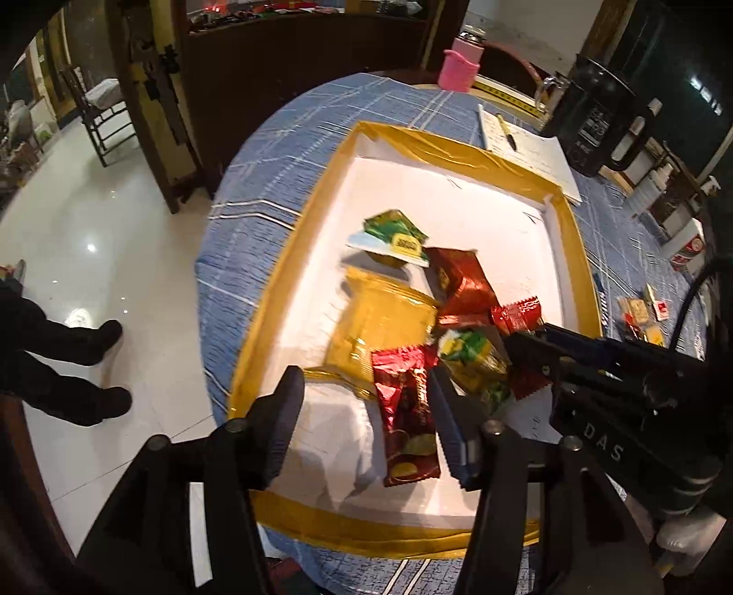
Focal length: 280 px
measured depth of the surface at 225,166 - 111.5 cm
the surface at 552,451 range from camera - 6.1 cm
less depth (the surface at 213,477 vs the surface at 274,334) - The surface at 213,477
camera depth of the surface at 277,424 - 8.1 cm
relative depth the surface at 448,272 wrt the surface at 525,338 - 3.6 cm
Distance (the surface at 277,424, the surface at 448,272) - 13.9 cm
